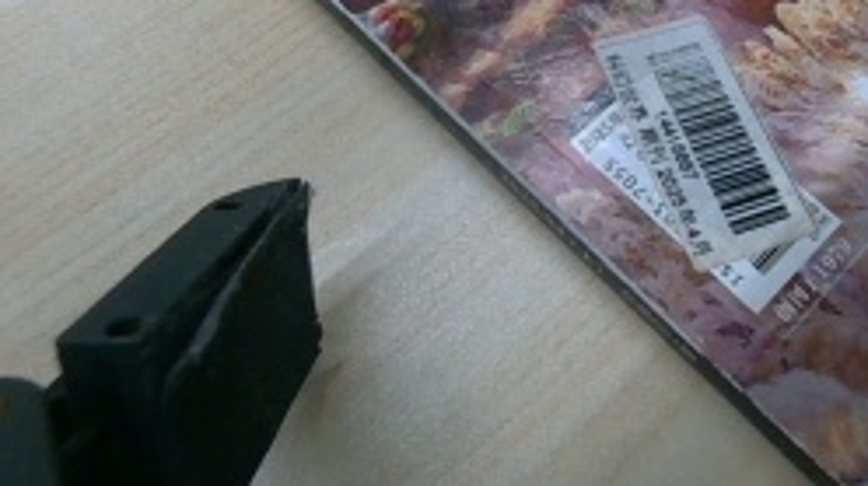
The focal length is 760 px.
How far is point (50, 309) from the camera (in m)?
0.10
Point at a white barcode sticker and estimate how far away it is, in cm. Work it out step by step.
Position in the image: (726, 187)
Edges: (656, 29), (755, 253)
Size in the image = sqrt((755 - 656)**2 + (253 - 29)**2) = 245 px
Real size ~ 3.9 cm
Distance = focal length * real size / size in the image = 760 * 3.9 / 245 = 12.1 cm
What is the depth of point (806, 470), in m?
0.10
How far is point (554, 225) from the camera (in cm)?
11.0
